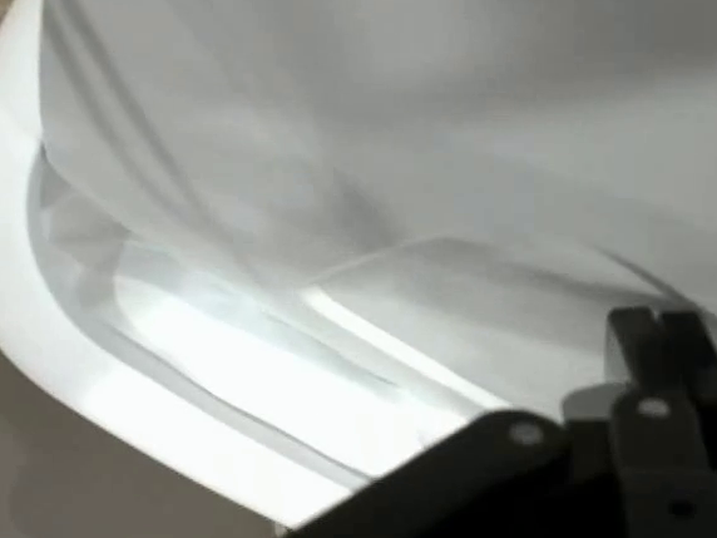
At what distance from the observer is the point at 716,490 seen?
3.82 inches

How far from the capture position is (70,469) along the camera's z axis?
1.568ft

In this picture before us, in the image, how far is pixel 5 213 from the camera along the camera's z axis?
11.70 inches

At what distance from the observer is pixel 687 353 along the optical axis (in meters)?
0.149

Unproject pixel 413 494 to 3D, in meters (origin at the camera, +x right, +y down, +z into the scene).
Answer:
(0.006, 0.026, 0.107)

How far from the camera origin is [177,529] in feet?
1.566

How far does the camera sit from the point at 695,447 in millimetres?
113

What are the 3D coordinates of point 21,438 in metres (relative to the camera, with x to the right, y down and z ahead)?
(-0.163, 0.084, 0.482)

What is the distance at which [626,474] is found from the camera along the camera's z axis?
10.2cm

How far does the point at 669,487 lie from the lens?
0.320 ft
